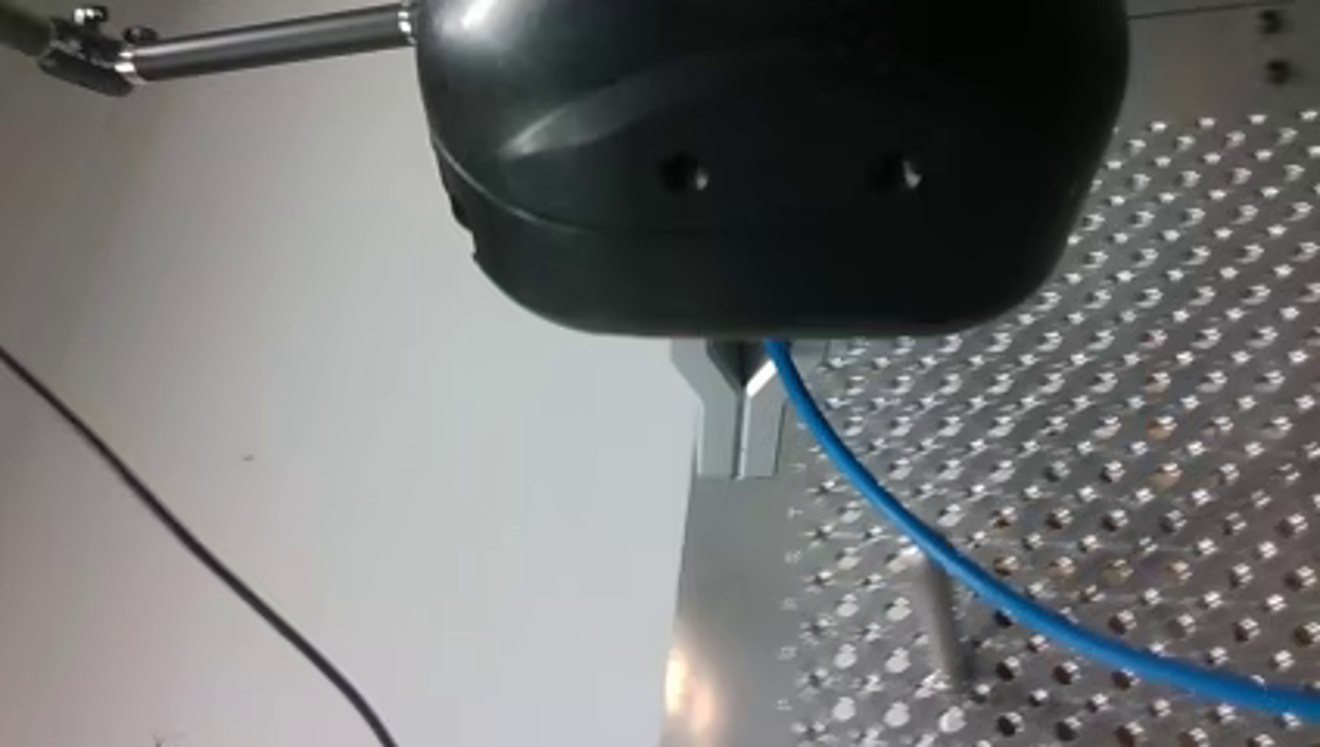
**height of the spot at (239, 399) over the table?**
0.0 cm

